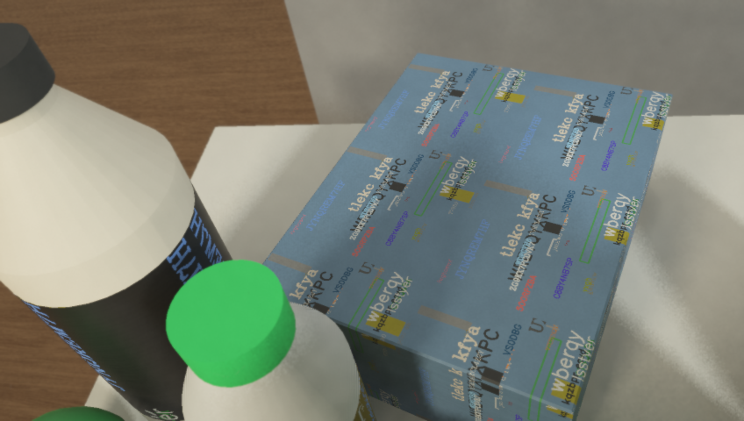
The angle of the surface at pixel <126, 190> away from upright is 31°.
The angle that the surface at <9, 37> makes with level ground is 0°.
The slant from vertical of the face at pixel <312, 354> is 28°.
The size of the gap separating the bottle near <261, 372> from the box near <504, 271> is 10 mm.
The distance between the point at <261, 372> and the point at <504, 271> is 106 mm.
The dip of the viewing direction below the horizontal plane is 47°.
